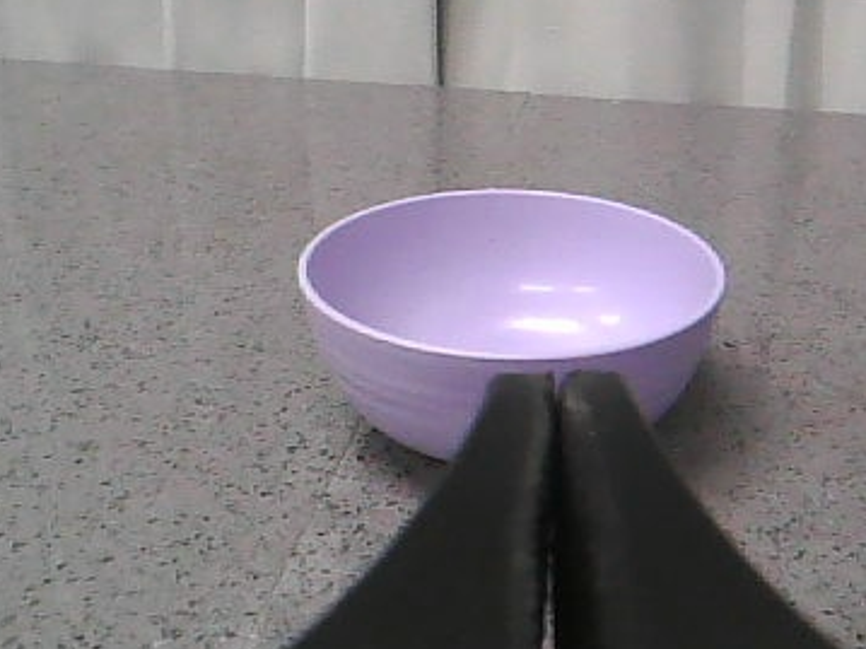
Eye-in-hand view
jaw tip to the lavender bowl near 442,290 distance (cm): 30.5
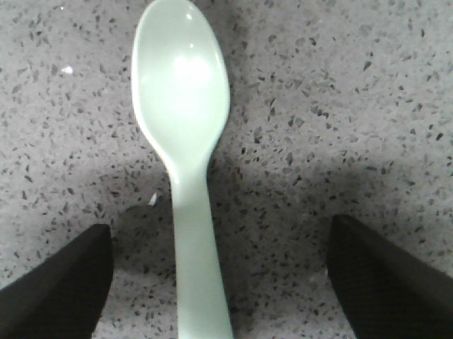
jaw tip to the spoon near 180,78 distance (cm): 5.7
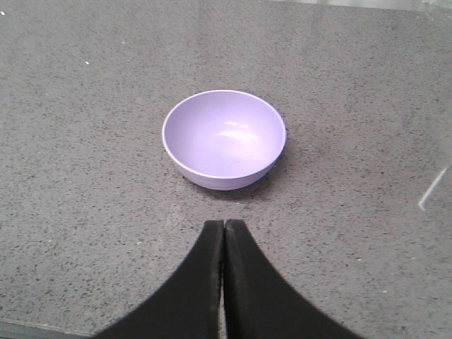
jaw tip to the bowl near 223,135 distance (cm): 31.5
